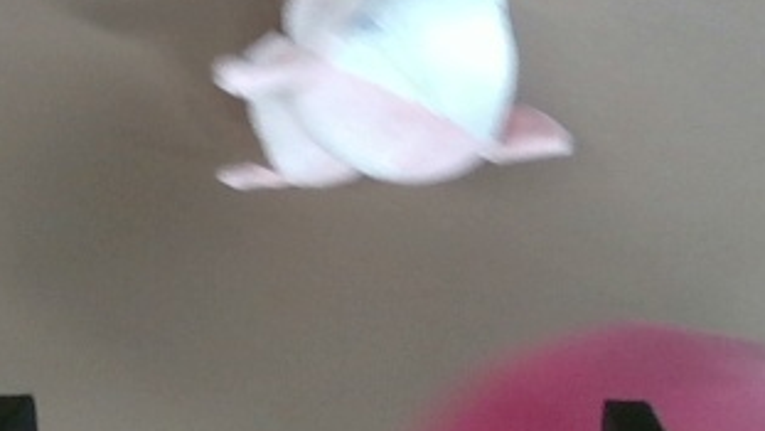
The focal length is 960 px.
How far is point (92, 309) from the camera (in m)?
0.560
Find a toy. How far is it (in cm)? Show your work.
Location: (384, 82)
Edge pixels: (230, 92), (515, 52)
Size in pixels = sqrt((515 - 230)^2 + (92 - 52)^2) = 288 px
True size ≈ 13.0 cm
Depth = focal length * true size / size in pixels = 960 * 13.0 / 288 = 43.3 cm
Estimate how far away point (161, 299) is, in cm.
57.1
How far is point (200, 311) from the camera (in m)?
0.580
